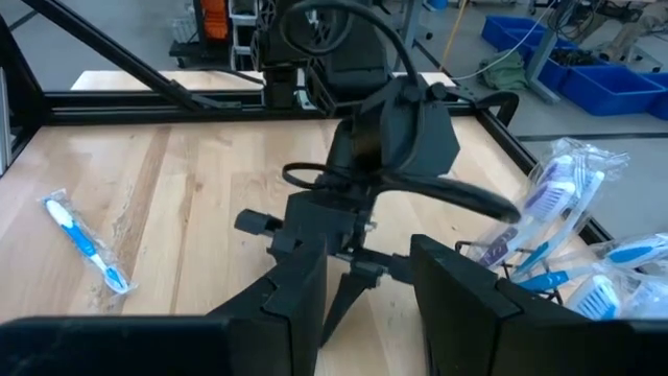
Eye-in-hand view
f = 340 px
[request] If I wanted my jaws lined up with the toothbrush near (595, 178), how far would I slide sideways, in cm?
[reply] Right 15.1 cm.
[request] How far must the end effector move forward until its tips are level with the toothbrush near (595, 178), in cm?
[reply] 10.1 cm.
